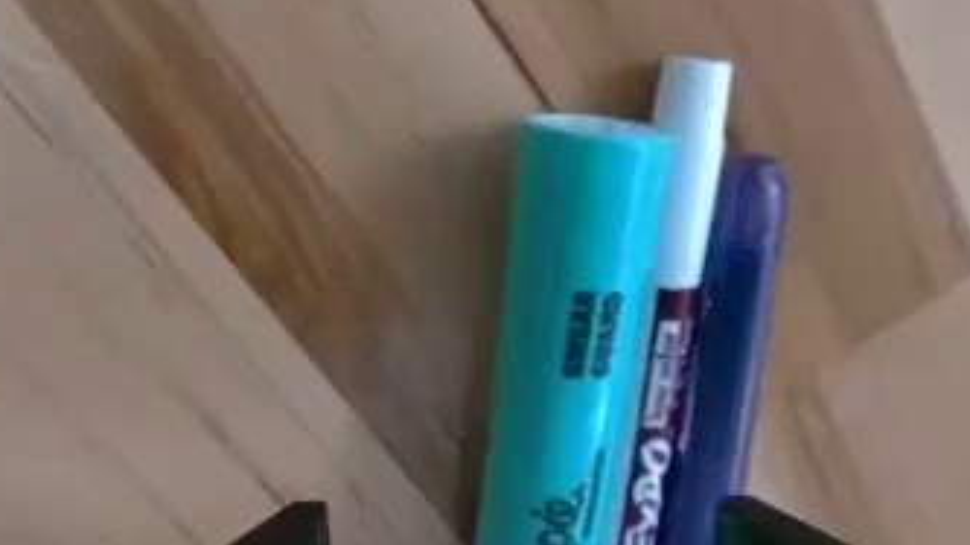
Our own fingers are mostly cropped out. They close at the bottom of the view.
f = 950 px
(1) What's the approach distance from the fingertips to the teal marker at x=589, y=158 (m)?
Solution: 0.014 m
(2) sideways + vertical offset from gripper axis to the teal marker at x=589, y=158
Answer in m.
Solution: right by 0.006 m / up by 0.041 m
